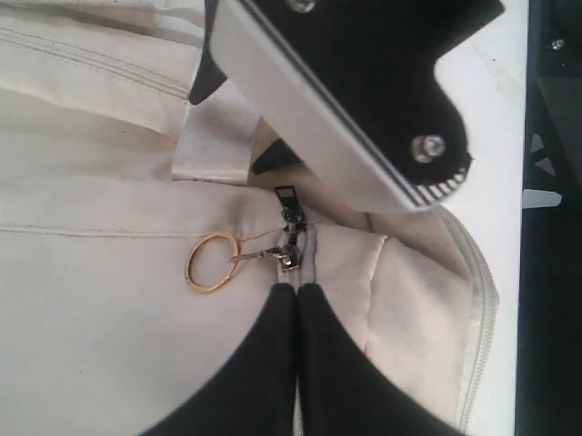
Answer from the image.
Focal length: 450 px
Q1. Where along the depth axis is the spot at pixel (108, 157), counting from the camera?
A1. About 9.4 inches

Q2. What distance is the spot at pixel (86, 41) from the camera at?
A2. About 9.6 inches

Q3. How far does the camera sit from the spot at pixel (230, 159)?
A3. About 8.7 inches

